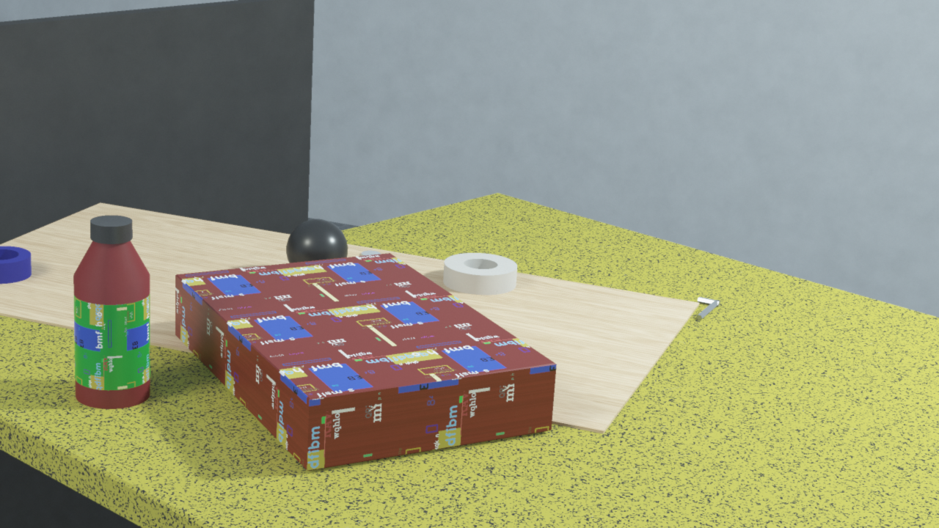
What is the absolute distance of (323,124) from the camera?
4.006 metres

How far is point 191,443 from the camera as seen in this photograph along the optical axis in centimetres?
112.8

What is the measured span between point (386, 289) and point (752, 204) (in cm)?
247.2

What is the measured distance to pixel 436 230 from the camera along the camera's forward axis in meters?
1.667

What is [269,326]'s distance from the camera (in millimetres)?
1202

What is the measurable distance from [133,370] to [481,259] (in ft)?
1.414

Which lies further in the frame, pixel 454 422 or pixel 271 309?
pixel 271 309

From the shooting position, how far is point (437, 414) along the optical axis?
3.698 ft

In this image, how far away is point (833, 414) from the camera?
1.249 meters

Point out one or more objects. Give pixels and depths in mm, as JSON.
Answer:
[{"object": "bottle", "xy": [111, 319], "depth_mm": 1155}, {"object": "hex key", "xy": [709, 308], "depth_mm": 1461}]

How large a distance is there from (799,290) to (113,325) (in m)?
0.694

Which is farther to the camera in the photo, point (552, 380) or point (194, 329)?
point (194, 329)

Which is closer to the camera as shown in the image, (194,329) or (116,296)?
(116,296)

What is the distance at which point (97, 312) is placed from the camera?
115.3cm

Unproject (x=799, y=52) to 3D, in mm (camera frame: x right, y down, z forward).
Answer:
(727, -467, 3534)

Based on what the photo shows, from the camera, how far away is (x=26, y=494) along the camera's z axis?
6.011 feet

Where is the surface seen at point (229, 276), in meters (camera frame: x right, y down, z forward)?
(-0.196, 0.010, 1.310)

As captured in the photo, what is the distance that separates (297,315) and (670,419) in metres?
0.295
